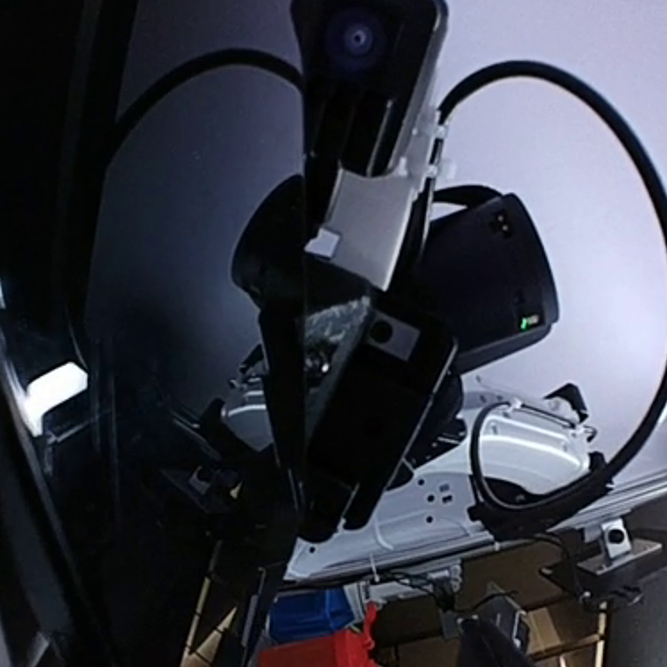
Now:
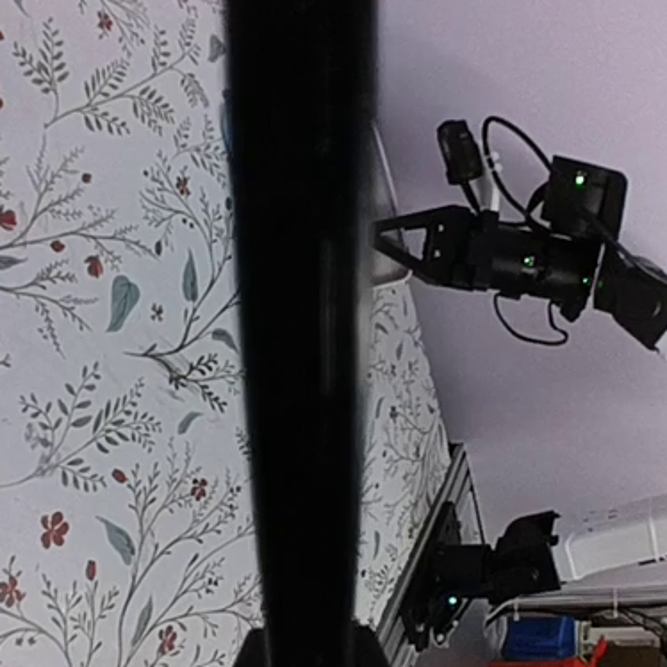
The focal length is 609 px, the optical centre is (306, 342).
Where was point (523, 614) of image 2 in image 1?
[281, 595]
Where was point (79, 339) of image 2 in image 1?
out of view
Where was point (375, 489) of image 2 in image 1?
hidden
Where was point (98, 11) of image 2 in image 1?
out of view
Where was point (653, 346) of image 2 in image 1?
hidden
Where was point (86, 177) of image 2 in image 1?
out of view
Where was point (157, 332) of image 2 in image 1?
out of view
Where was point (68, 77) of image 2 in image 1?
out of view
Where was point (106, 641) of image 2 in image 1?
out of view
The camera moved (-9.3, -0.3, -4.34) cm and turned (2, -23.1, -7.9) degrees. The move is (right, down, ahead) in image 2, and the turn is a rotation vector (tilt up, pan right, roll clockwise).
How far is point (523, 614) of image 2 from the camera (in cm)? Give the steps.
Match in image 1: (281, 595)
Lens distortion: too large to triangulate
Depth by eye ≈ 84.9 cm
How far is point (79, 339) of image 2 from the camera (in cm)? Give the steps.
Match in image 1: out of view, so can't triangulate
Depth by eye ≈ 27.6 cm
